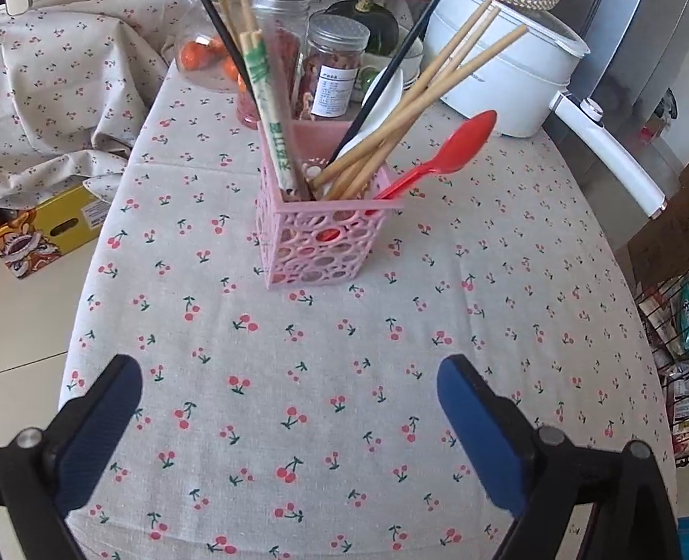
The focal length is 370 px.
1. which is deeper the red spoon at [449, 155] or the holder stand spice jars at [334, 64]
holder stand spice jars
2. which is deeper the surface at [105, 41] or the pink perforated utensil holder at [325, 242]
surface at [105, 41]
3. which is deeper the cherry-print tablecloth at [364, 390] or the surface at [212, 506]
cherry-print tablecloth at [364, 390]
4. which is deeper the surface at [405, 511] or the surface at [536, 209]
surface at [536, 209]
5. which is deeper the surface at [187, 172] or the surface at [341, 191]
surface at [187, 172]
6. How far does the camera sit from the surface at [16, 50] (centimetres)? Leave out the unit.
25.8
